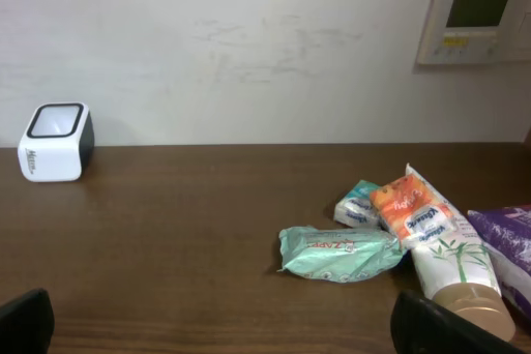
hand lateral shift for the mint-green packet at (343, 255) (inches; count right as positive) ... +4.6
the orange packet at (417, 215) sideways correction (inches; use signs: + is right) ... +7.6
gripper advance to level with the mint-green packet at (343, 255) (inches) ... 7.3
approach-axis distance from fingertips to the purple packet at (513, 228) (inches) ... 7.5
the purple packet at (513, 228) side relative to gripper (left/right) ... right
